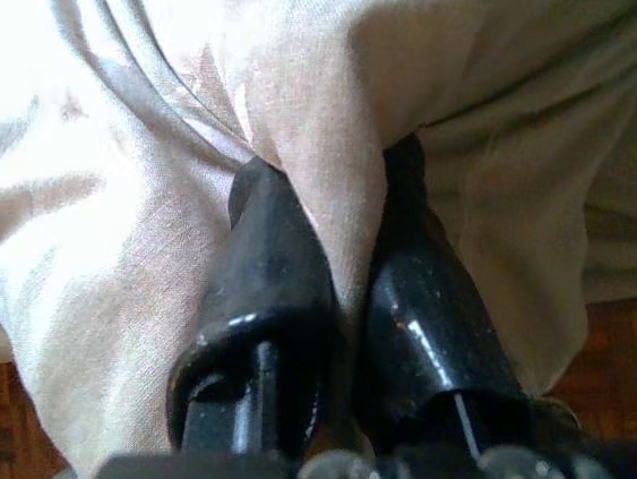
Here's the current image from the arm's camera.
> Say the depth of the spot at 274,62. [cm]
5.8
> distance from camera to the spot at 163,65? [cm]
10.1
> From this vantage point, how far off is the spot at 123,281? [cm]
8.7
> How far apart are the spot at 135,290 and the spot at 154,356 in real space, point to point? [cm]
1.3
